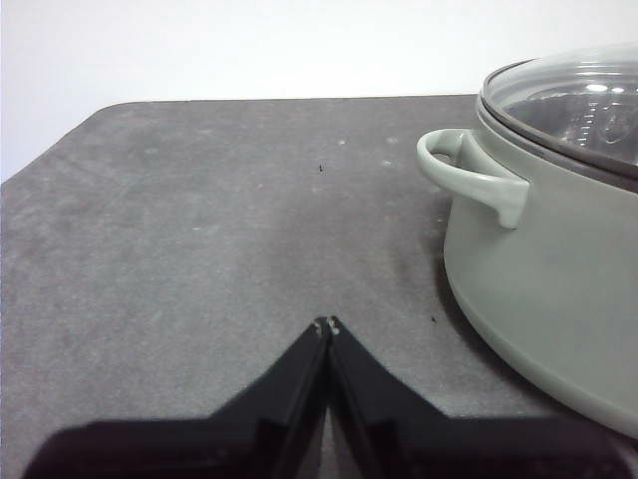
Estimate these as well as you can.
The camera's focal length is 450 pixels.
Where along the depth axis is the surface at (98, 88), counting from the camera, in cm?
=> I'd estimate 74.7cm.
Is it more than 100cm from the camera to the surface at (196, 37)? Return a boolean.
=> False
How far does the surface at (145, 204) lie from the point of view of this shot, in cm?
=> That's 45.4cm.
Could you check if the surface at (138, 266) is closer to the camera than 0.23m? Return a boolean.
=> False
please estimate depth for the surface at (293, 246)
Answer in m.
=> I'd estimate 0.386m.
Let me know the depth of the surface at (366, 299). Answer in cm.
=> Depth: 32.7cm.
